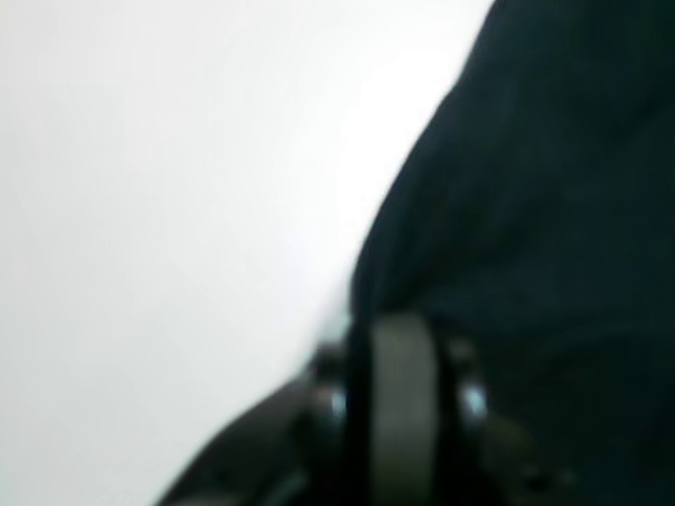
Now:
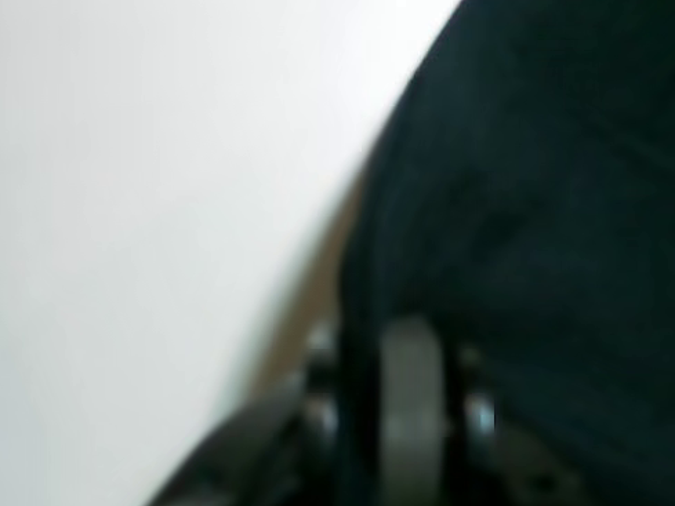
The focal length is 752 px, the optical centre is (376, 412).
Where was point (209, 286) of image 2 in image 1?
[162, 322]
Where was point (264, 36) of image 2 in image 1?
[195, 99]
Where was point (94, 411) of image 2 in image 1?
[56, 454]
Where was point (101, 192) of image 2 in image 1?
[53, 249]
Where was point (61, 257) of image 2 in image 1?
[18, 312]
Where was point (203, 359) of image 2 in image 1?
[161, 390]
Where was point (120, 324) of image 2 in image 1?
[78, 368]
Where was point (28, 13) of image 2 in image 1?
out of view
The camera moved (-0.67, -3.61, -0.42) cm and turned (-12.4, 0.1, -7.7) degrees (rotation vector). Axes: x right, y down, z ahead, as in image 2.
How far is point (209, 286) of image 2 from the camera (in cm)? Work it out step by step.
Same point in image 1: (162, 322)
Lens distortion: small
Corrected for the turn = (162, 322) rotated by (12.4, -0.1, 7.7) degrees = (175, 120)
Parallax in y = 120 - 286 = -166 px
Pixels from centre = 120 - 412 = -292 px
Depth = (focal length * move down - pixels from centre * move ahead) / parallax = (752 * (-3.61) - (-292) * (-0.42)) / (-166) = (-2714.72 - 122.64) / (-166) = -2837.36 / (-166) = 17.1 cm
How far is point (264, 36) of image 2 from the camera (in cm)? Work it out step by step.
Same point in image 1: (195, 99)
Lens distortion: small
Corrected for the turn = (195, 99) rotated by (12.4, -0.1, 7.7) degrees = (231, -140)
Parallax in y = -140 - 36 = -176 px
Pixels from centre = -140 - 412 = -552 px
Depth = (focal length * move down - pixels from centre * move ahead) / parallax = (752 * (-3.61) - (-552) * (-0.42)) / (-176) = (-2714.72 - 231.84) / (-176) = -2946.56 / (-176) = 16.7 cm
